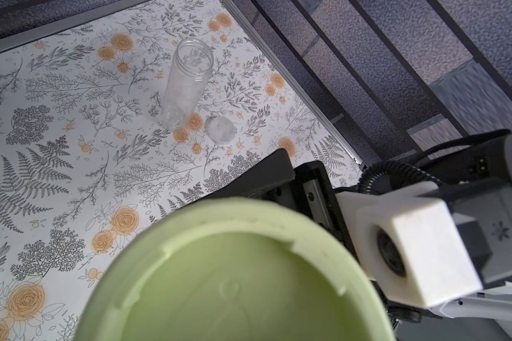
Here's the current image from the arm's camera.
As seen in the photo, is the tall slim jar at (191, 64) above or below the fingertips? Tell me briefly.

The tall slim jar at (191, 64) appears above the fingertips in the photo.

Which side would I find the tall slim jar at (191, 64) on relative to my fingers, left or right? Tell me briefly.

It's left for the tall slim jar.

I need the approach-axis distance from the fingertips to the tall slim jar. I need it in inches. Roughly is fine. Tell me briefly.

Still 11 inches.

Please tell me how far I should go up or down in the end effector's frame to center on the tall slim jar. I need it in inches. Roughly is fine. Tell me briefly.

Nudge it 2 inches up.

